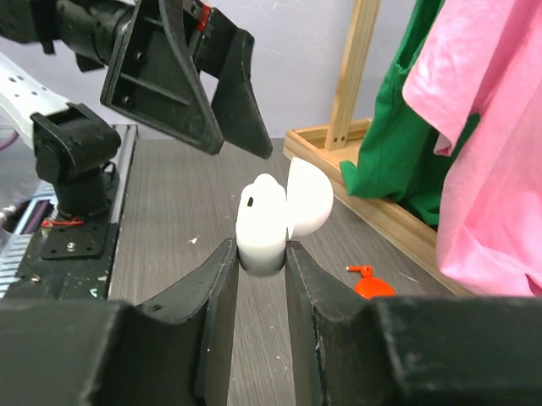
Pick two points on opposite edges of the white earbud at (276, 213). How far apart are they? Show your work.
Actual span ~ 4.9 cm
Edge pixels: (239, 254), (318, 168)
Span in pixels = sqrt((318 - 239)**2 + (254 - 168)**2) = 117 px
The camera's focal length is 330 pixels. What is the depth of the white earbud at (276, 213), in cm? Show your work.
Distance = focal length * actual span / span in pixels = 330 * 4.9 / 117 = 13.8 cm
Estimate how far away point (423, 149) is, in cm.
44.0
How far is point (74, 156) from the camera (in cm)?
37.6
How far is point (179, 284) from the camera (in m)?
0.093
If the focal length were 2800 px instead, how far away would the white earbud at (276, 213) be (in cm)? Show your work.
Distance = focal length * actual span / span in pixels = 2800 * 4.9 / 117 = 117.3 cm
